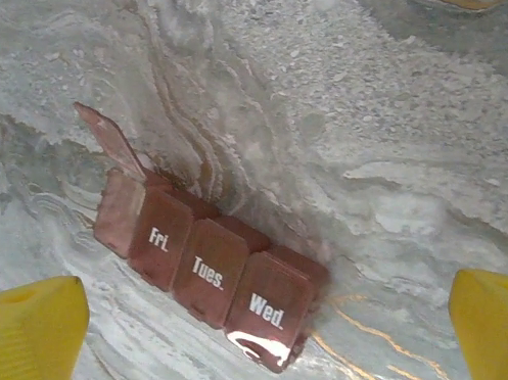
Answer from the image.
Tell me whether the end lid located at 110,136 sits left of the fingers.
yes

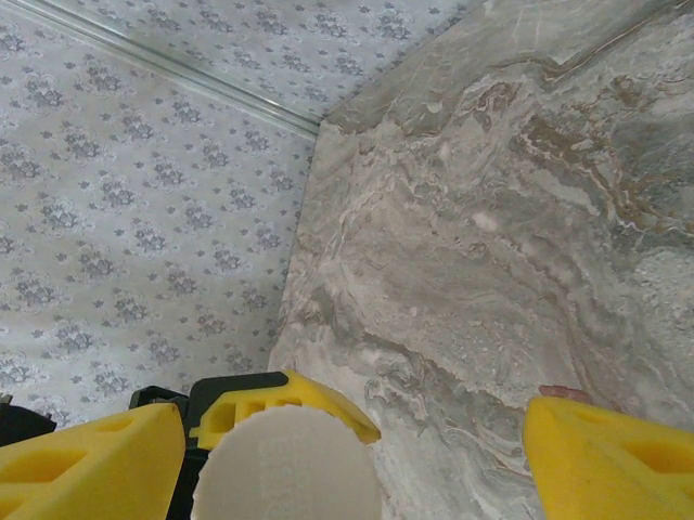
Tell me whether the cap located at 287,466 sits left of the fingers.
yes

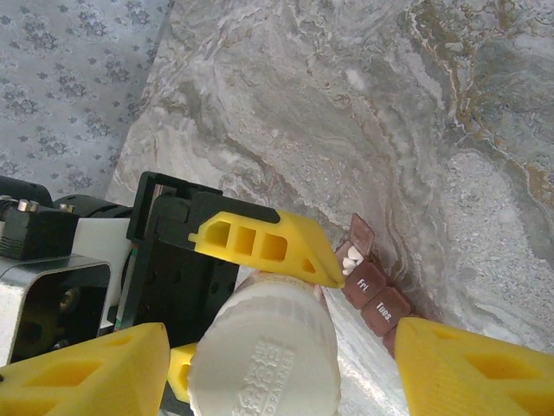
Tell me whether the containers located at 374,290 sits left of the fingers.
no

